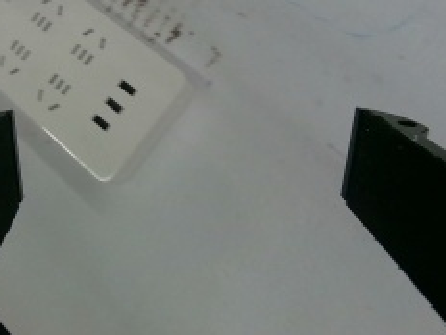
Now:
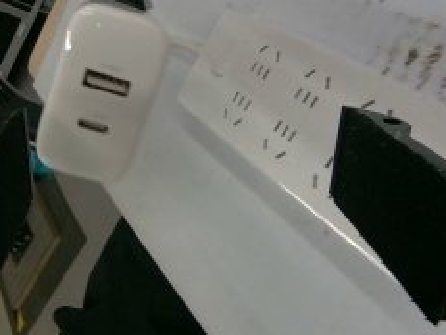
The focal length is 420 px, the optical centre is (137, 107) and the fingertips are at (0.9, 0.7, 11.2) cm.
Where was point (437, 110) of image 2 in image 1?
[138, 44]
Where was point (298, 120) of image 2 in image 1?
[32, 41]
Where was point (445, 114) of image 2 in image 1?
[142, 47]
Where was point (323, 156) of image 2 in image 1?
[49, 73]
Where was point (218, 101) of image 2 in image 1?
out of view
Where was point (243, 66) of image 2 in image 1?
out of view
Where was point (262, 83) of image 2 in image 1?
[5, 4]
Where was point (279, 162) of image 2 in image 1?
[12, 78]
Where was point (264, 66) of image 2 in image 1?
out of view
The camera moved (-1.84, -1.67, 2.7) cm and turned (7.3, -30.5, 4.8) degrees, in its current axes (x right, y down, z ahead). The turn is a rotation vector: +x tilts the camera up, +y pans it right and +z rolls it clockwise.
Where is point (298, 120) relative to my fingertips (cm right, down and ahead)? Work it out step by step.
In image 1: (32, 41)
Lens distortion: small
Without the rotation = (32, 41) rotated by (-7.3, 30.5, -4.8) degrees = (258, 95)
Parallax in x = 258 - 298 = -40 px
Pixels from centre = 258 - 137 = 121 px
Depth = (focal length * move right - pixels from centre * move ahead) / parallax = (420 * (-1.84) - 121 * 2.7) / (-40) = (-772.8 - 326.7) / (-40) = -1099.5 / (-40) = 27.5 cm
Right of the camera = (x - centre x) * depth / focal length = (298 - 137) * 27.5 / 420 = 10.5 cm
Down from the camera = (y - centre y) * depth / focal length = (120 - 107) * 27.5 / 420 = 0.9 cm
From the fingertips = (right, down, depth) - fingertips = (10.5, 0.9, 27.5) - (0.9, 0.7, 11.2) = (9.6, 0.2, 16.3) cm
Is that point where the fingertips would close? no
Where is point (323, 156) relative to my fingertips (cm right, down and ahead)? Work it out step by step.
In image 1: (49, 73)
Lens distortion: too large to triangulate
Depth by eye ≈ 25.0 cm
Right of the camera ≈ 11.2 cm
Down from the camera ≈ 3.0 cm
From the fingertips = (right, down, depth) - fingertips = (11.2, 3.0, 25.0) - (0.9, 0.7, 11.2) = (10.3, 2.3, 13.8) cm
Is that point where the fingertips would close? no
